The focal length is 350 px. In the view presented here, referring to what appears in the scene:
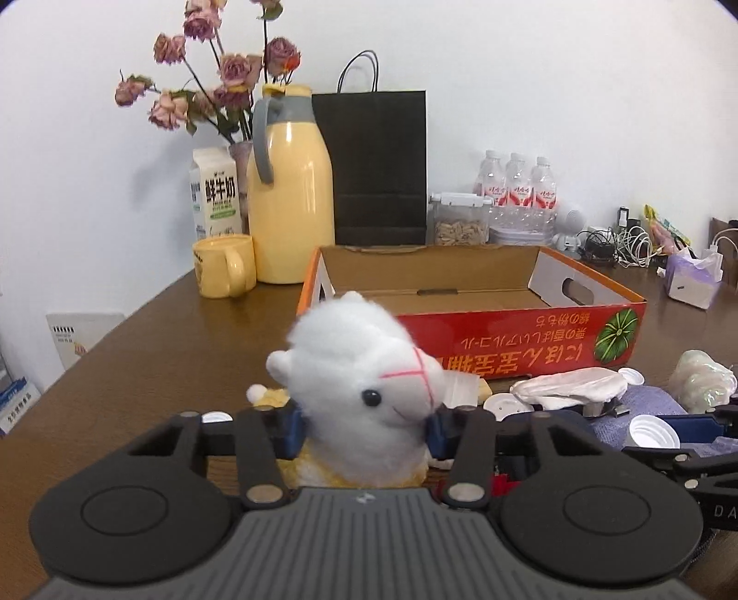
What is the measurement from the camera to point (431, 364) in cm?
11.3

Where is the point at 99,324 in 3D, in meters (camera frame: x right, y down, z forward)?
(-0.821, 0.048, 0.822)

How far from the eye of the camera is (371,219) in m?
0.628

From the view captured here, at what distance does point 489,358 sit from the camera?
258mm

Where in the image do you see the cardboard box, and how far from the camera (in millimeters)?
(508,333), 249 millimeters

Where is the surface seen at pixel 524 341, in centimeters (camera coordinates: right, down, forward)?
(12.5, 2.6, 25.5)

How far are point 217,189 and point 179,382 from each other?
0.391 meters

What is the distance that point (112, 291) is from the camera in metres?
0.790

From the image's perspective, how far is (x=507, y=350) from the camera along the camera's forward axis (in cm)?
25.7

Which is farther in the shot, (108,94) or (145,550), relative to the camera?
(108,94)

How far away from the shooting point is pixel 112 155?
0.648m

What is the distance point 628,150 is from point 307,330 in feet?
3.242

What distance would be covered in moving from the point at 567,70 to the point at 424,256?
26.23 inches

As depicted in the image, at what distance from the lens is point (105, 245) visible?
738mm

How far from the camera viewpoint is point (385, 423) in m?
0.112

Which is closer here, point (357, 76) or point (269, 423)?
point (269, 423)

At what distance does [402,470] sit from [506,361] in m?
0.171

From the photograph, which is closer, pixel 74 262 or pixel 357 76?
pixel 357 76
